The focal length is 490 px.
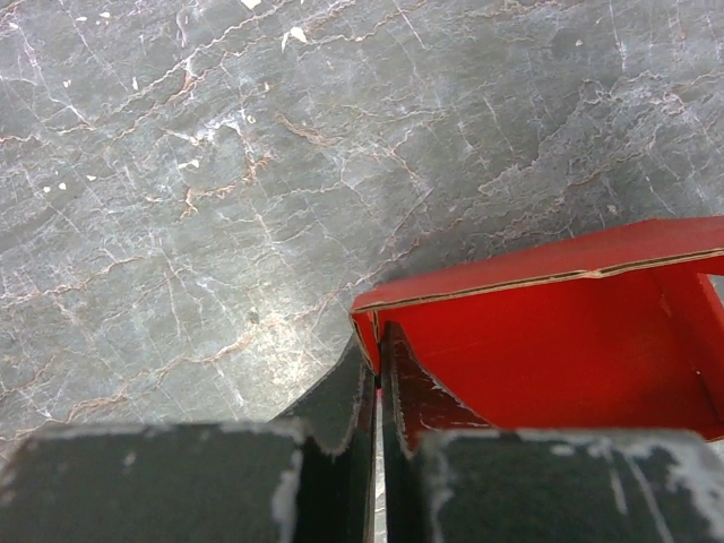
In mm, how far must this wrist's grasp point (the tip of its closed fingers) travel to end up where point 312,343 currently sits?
78

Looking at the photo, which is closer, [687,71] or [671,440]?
[671,440]

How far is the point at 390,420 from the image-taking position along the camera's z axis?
3.15 inches

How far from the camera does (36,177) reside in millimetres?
224

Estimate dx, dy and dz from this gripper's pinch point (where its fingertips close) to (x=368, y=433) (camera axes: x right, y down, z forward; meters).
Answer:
(-0.005, 0.006, -0.074)

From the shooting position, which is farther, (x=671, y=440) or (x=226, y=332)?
(x=226, y=332)

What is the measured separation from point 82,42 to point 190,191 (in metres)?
0.081

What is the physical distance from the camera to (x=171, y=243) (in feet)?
0.730

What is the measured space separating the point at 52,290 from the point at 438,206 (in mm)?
178

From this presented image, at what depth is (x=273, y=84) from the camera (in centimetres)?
21.6

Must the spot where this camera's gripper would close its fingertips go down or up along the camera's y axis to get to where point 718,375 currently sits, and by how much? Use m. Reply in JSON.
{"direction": "down", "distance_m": 0.019}

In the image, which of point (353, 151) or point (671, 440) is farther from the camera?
point (353, 151)

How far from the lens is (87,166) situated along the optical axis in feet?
0.731

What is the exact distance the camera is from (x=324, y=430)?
75 millimetres

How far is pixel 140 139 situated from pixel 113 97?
22 millimetres

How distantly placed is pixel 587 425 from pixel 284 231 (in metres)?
0.148

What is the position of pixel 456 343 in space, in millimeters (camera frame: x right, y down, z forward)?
(41, 31, 208)

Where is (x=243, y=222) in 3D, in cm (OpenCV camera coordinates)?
(-5.2, -2.2, 22.0)

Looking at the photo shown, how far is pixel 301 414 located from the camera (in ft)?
0.270

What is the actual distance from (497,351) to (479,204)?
64mm

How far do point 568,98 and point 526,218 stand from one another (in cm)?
5.5

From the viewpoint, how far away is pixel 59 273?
226mm

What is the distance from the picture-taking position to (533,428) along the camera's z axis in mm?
188

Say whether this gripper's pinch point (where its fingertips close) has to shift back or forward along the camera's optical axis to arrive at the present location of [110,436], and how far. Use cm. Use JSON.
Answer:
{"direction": "back", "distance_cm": 11.4}

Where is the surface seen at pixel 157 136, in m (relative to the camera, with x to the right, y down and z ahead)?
(-0.090, -0.060, 0.220)
